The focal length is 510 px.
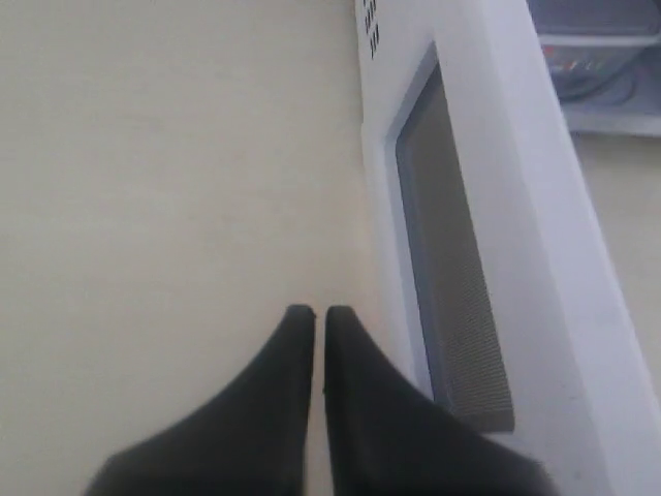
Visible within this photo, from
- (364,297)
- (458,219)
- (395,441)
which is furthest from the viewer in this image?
(364,297)

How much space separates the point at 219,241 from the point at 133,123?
0.14 metres

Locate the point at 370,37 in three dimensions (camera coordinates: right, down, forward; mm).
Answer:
(41, -184, 500)

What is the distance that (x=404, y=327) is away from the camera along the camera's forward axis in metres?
0.39

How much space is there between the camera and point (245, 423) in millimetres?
66

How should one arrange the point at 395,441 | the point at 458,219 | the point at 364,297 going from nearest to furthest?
the point at 395,441
the point at 458,219
the point at 364,297

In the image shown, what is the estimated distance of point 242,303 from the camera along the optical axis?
430 mm

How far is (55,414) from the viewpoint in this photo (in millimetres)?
377

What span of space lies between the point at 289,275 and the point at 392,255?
0.317 feet

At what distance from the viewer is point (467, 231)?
0.30m

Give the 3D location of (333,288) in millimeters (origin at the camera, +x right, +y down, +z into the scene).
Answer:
(4, 56, 447)

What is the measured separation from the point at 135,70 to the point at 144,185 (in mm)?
130

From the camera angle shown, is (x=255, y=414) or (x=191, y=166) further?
(x=191, y=166)

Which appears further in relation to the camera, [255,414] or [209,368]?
[209,368]

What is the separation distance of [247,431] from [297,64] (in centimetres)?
52.0

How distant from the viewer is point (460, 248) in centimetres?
31.0

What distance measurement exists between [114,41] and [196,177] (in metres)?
0.18

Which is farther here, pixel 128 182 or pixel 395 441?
pixel 128 182

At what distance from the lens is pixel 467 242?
30.0 centimetres

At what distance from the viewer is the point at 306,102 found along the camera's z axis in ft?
1.72

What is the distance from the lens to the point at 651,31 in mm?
406

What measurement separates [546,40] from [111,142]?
38.5cm

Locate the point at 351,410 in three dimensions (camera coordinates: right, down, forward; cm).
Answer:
(0.3, 2.6, 7.2)
